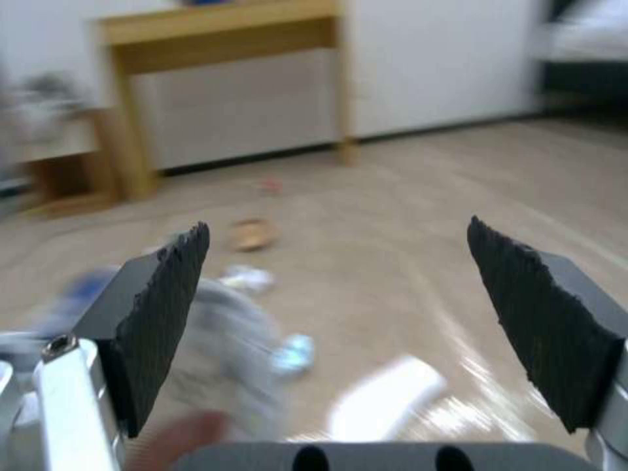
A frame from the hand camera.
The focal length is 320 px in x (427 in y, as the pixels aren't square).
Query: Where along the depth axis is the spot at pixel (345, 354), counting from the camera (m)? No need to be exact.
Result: 0.80 m.
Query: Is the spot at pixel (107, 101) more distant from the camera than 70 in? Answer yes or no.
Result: Yes.
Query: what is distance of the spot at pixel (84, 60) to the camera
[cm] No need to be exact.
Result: 216 cm.
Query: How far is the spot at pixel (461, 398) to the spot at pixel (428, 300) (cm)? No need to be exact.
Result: 29 cm.
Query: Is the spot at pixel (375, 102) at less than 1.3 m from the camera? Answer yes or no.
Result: No.
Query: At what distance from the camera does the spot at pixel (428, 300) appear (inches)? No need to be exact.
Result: 36 in.
